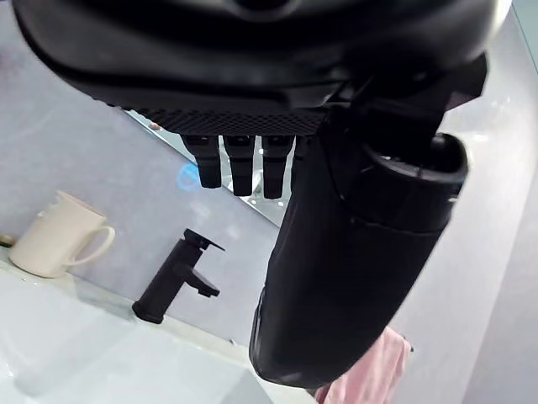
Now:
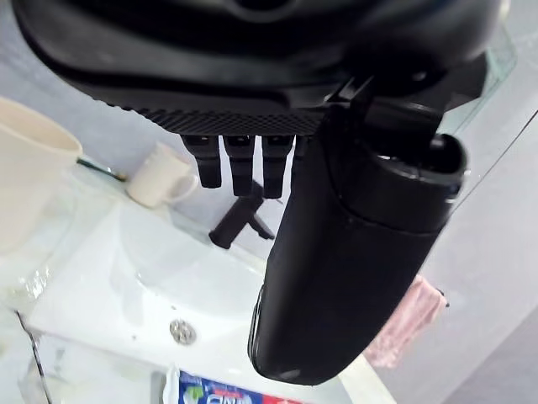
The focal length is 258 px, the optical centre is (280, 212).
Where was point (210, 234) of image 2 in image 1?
[134, 306]
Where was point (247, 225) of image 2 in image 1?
[184, 284]
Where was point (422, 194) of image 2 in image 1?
on the gripper
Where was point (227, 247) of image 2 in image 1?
[158, 321]
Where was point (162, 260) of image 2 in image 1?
[57, 351]
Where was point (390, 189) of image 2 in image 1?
on the gripper
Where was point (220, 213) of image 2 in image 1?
[148, 277]
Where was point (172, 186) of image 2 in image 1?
[78, 244]
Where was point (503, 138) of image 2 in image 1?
hidden
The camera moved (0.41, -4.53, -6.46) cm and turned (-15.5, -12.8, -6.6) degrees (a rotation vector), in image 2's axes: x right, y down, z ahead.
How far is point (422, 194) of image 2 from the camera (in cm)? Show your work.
In image 1: it moves with the camera, so can't triangulate
Depth by eye ≈ 4.5 cm
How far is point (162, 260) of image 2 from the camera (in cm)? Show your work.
In image 1: (57, 351)
Lens distortion: small
Corrected for the turn = (57, 351) rotated by (15.5, 12.8, 6.6) degrees = (148, 241)
Parallax in y = 241 - 260 = -19 px
Pixels from centre = 241 - 212 = 29 px
Depth = (focal length × move down - pixels from centre × move ahead) / parallax = (258 × (-4.53) - 29 × (-6.46)) / (-19) = (-1168.74 - (-187.34)) / (-19) = -981.4 / (-19) = 51.7 cm
